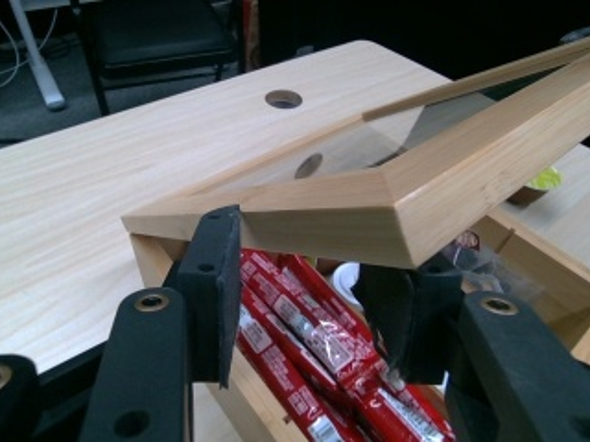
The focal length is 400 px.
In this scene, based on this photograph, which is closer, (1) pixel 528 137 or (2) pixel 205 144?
(1) pixel 528 137

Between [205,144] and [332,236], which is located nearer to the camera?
[332,236]

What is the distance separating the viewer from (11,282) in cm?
29.9

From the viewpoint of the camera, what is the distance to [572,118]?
0.105 m

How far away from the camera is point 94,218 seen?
1.162 feet

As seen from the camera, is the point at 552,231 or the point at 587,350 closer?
the point at 587,350

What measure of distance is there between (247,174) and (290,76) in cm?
33.8

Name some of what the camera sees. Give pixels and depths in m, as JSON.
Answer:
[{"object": "lid", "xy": [471, 175], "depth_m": 0.081}]

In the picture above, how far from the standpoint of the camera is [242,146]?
0.451m

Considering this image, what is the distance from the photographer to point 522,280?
0.957 ft

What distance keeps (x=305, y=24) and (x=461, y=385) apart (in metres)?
1.820

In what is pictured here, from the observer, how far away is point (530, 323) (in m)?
0.063

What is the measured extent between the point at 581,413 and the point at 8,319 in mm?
339

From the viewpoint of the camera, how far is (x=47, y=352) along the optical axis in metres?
0.265

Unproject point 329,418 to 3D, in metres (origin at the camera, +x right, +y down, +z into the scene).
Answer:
(0.016, 0.097, 0.196)

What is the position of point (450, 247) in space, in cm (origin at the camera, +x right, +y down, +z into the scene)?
(11.2, 1.9, 29.6)

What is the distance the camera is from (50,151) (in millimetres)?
411

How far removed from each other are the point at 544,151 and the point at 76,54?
2.234 meters
